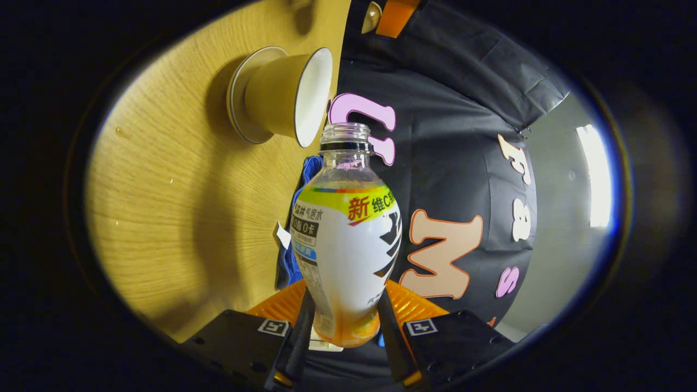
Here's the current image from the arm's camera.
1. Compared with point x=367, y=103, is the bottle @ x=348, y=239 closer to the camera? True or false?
true
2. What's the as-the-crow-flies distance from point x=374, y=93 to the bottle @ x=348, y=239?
Point x=374, y=93 and the bottle @ x=348, y=239 sit about 89.2 cm from each other.
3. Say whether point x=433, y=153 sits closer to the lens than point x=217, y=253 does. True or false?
false
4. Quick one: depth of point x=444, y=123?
In camera coordinates, point x=444, y=123 has a depth of 73.1 cm.
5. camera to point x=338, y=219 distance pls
Point x=338, y=219 appears at a camera distance of 7.4 cm.
